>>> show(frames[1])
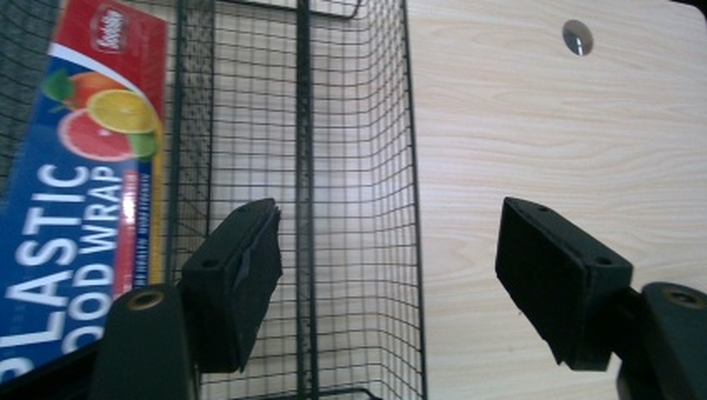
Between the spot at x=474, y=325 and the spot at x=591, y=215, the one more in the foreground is the spot at x=474, y=325.
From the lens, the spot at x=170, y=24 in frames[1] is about 31.0 centimeters away.
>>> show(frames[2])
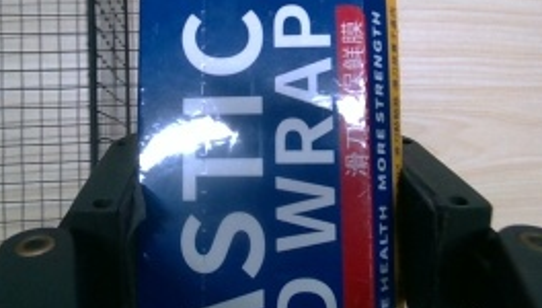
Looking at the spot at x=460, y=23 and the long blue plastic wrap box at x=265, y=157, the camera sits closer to the long blue plastic wrap box at x=265, y=157.
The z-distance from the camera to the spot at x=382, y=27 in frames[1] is 37.2 centimeters.
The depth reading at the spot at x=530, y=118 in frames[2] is 40.3 centimeters.
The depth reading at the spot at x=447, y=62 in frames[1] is 38.9 centimeters.
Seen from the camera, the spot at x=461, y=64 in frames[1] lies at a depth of 39.4 centimeters.
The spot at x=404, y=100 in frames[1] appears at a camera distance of 36.9 centimeters.
